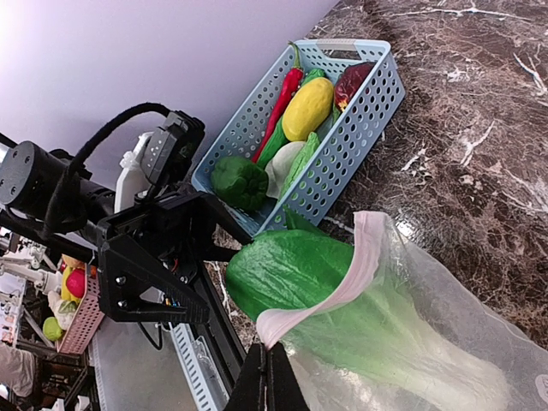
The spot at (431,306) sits 21.5 cm from the camera.
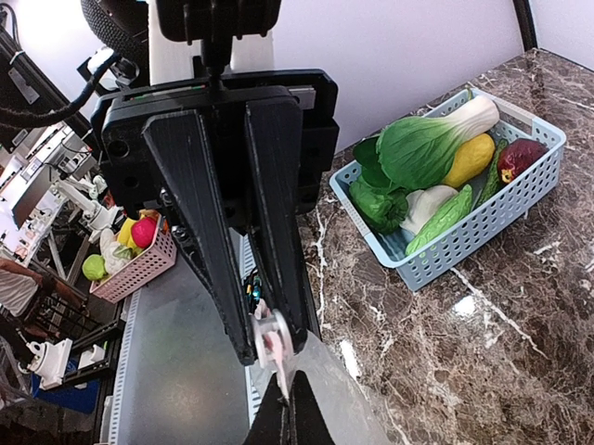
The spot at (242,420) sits 38.1 cm from the camera.
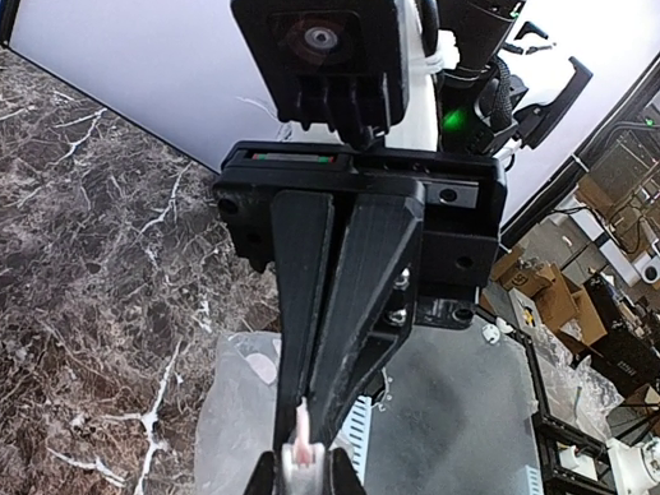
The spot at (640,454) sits 70.7 cm from the camera.
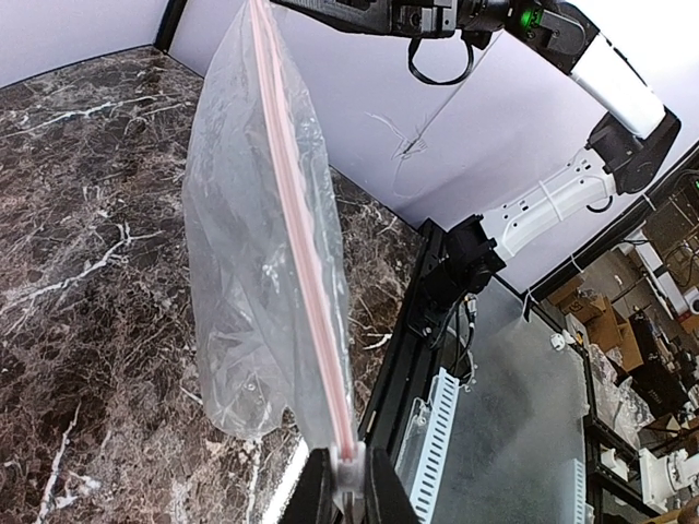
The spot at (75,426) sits 23.7 cm from the camera.
